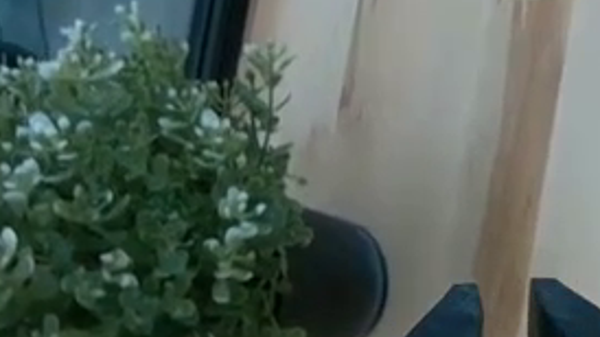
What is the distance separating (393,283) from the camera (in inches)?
13.58

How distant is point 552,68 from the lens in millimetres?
296

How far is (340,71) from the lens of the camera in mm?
393

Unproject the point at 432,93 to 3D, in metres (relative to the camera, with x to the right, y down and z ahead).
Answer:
(0.065, -0.037, 0.343)

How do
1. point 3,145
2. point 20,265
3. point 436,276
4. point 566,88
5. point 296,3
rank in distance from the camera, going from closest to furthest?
point 20,265
point 3,145
point 566,88
point 436,276
point 296,3

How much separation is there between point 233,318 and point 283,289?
0.097ft

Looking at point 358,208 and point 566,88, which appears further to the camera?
point 358,208

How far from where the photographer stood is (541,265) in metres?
0.286

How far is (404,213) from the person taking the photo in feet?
1.134

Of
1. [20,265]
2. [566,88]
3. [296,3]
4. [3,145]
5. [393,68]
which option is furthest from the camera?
[296,3]

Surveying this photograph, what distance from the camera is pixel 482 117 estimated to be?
319 mm

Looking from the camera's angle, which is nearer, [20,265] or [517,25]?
[20,265]

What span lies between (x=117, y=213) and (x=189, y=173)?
0.036m

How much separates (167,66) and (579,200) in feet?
0.558

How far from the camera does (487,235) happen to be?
1.014ft

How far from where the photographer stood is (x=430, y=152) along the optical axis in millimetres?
339

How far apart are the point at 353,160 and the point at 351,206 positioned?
24 mm

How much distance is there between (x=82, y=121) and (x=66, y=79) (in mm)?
13

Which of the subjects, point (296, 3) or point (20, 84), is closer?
point (20, 84)

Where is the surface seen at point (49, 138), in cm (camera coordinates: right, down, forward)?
(-6.6, -0.8, 20.9)

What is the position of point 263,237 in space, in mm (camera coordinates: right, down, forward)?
(-10, 22, 231)

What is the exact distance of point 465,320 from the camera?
85mm

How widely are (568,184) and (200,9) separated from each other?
0.905 feet
